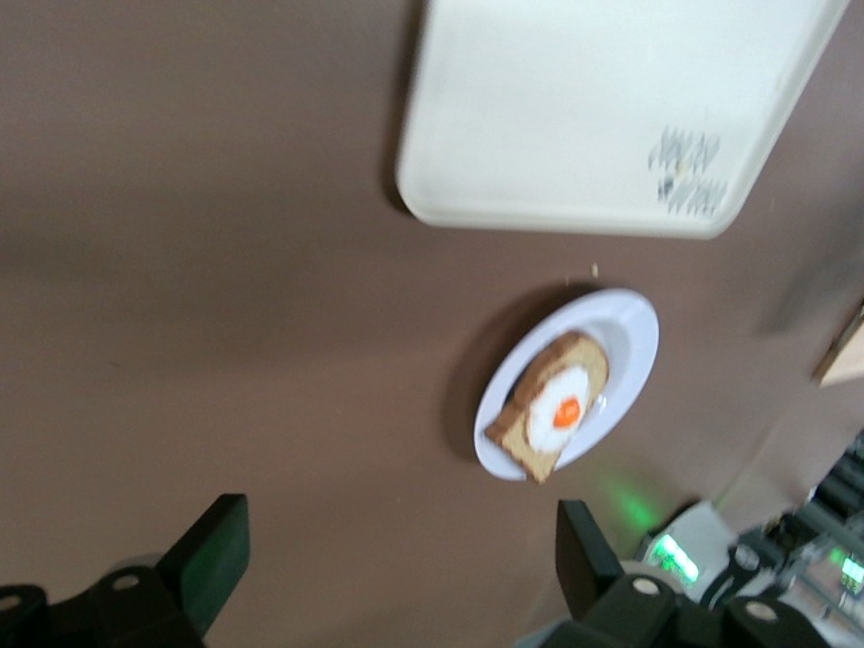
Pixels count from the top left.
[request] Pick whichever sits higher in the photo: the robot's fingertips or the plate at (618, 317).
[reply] The plate at (618, 317)
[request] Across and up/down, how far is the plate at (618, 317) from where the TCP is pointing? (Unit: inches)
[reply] right 7.1, up 1.8
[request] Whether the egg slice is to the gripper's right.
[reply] Yes
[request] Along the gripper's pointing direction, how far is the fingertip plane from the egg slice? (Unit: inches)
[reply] 12.5
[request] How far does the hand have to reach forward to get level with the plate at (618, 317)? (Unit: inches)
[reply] 12.9
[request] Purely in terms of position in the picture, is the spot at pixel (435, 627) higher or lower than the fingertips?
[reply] Lower
